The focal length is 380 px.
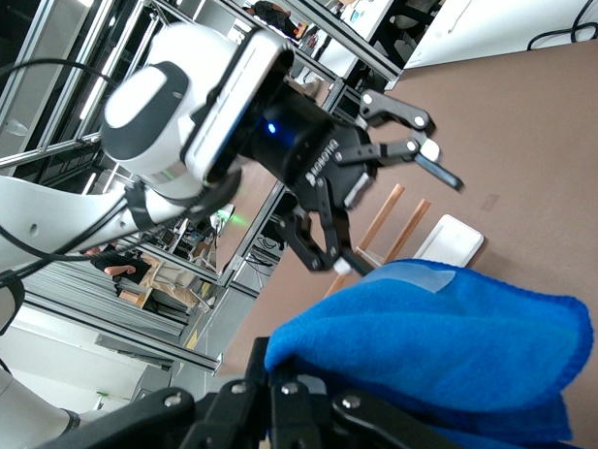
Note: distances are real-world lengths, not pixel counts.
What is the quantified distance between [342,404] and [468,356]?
1.95 inches

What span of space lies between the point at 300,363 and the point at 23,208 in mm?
375

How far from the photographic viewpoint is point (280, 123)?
12.40 inches

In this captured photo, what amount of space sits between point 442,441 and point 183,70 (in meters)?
0.301

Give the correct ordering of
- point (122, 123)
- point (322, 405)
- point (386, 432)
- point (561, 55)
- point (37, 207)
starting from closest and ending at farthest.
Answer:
point (386, 432), point (322, 405), point (122, 123), point (37, 207), point (561, 55)

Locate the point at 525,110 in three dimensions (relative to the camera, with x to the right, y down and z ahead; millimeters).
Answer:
(373, -188, 610)

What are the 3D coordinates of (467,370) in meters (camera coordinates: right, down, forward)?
(0.057, 0.050, 0.126)

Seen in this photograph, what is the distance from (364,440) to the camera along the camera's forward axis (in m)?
0.099

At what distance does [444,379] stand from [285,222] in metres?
0.258

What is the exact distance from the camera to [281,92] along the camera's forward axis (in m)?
0.317

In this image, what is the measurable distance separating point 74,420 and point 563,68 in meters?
0.989

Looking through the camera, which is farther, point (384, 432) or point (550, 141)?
point (550, 141)

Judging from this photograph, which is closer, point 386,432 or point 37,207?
point 386,432

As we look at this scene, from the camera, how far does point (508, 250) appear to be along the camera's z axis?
0.516 metres

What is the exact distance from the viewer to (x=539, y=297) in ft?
0.466

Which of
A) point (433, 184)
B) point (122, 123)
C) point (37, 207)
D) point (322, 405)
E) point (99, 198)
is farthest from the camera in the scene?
point (433, 184)

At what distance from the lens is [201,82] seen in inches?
11.64

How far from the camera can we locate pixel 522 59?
67.2 cm

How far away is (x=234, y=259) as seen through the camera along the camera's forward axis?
1.920 m

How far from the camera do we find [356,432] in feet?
0.332

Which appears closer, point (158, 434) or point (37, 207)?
point (158, 434)

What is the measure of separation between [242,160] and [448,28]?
904 mm

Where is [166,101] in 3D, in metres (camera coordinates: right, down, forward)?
(-0.104, -0.097, 0.294)
